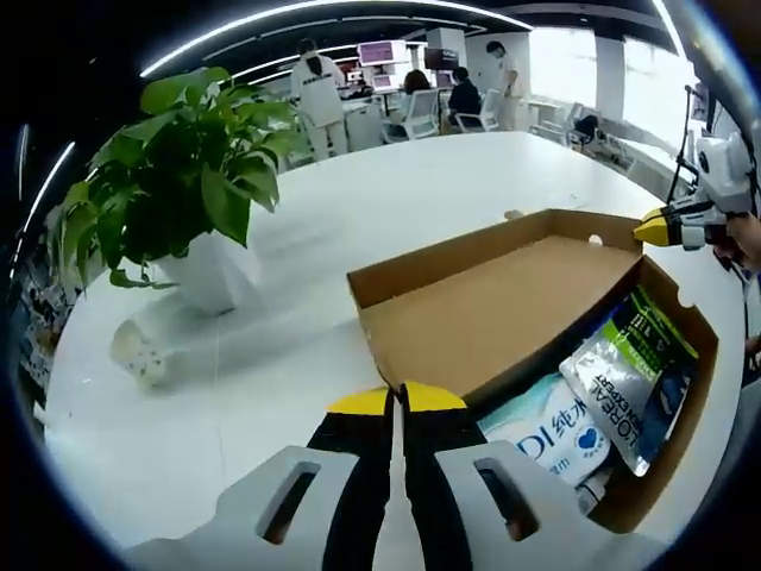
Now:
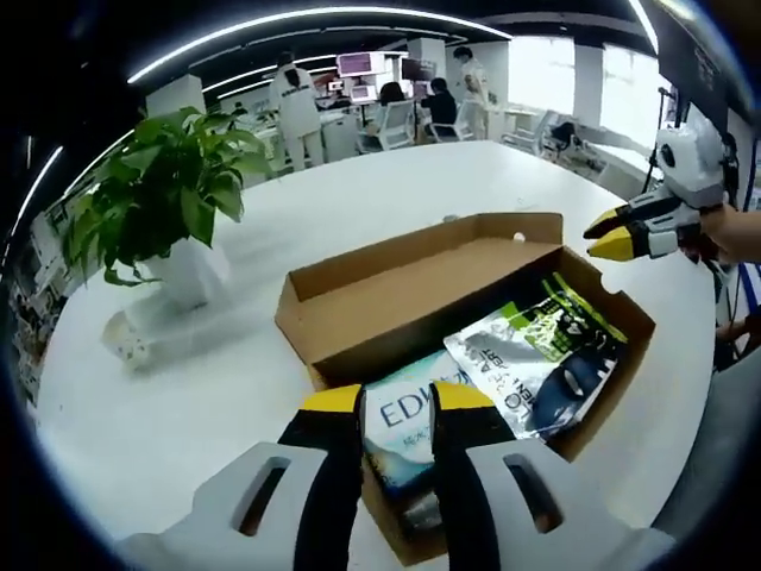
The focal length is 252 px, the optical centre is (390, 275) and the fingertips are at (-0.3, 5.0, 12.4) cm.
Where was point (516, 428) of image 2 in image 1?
[626, 456]
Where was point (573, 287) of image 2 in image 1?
[656, 301]
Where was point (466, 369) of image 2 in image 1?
[583, 399]
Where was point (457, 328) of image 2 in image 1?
[568, 352]
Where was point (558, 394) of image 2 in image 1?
[656, 417]
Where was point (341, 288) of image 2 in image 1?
[407, 294]
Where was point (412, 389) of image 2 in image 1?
[530, 430]
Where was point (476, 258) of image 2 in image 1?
[545, 260]
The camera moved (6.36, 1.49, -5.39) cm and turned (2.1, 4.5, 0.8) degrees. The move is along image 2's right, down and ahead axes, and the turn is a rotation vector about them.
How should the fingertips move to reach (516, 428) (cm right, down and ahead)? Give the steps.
Same point in image 1: (626, 456)
Lens distortion: too large to triangulate
Depth by eye: about 13.2 cm
Right of the camera: about 8.6 cm
Down from the camera: about 10.5 cm
From the fingertips = (right, down, depth) - fingertips = (8.6, 10.5, 13.2) - (-0.3, 5.0, 12.4) = (8.9, 5.5, 0.8) cm
Between the fingers? no
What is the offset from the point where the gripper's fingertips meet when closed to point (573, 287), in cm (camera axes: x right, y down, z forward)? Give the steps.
Same point in image 1: (656, 301)
Lens distortion: too large to triangulate
Depth by eye: about 23.7 cm
Right of the camera: about 21.4 cm
Down from the camera: about 1.4 cm
From the fingertips = (right, down, depth) - fingertips = (21.4, 1.4, 23.7) - (-0.3, 5.0, 12.4) = (21.7, -3.6, 11.3) cm
Between the fingers? no
